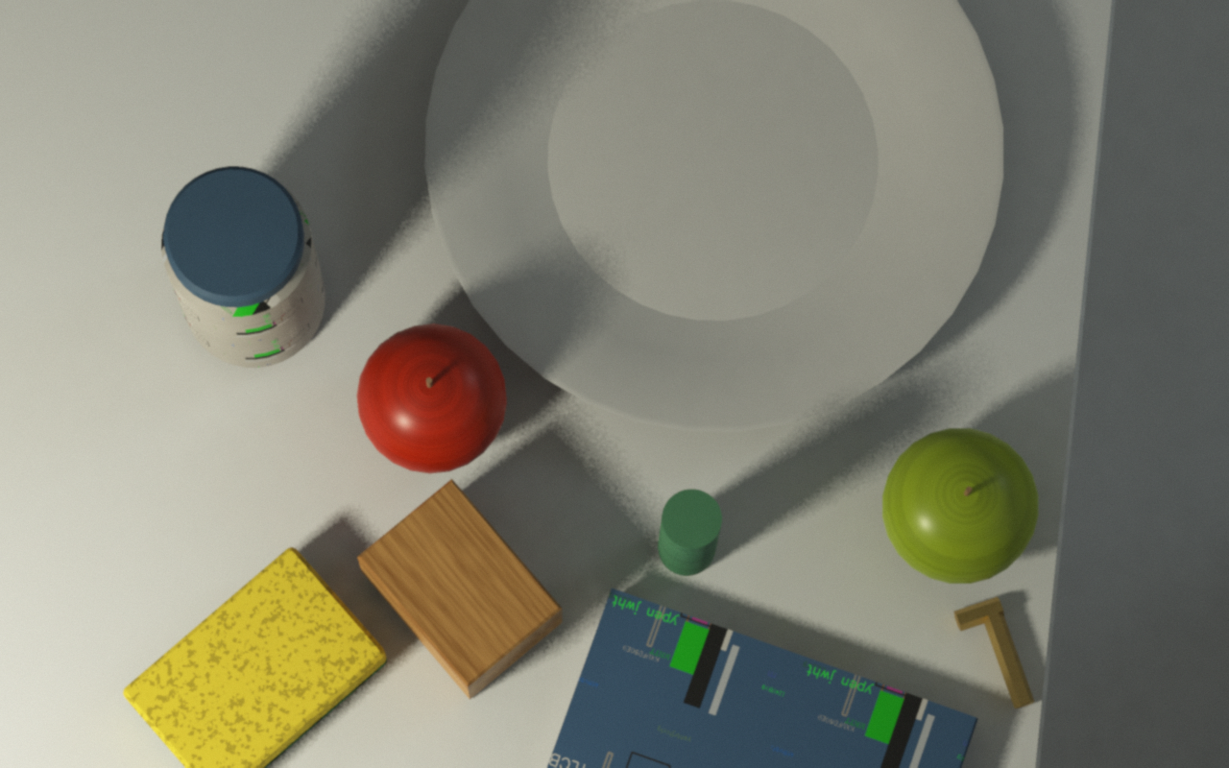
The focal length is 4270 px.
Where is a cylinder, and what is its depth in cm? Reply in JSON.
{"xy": [689, 532], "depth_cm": 181.2}
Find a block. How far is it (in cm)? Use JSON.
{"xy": [461, 588], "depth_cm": 183.8}
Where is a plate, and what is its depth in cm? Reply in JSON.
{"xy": [714, 194], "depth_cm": 191.6}
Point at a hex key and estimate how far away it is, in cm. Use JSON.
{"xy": [1000, 646], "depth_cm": 187.3}
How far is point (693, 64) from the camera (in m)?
1.928
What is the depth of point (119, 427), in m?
1.896
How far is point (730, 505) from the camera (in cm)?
189.2
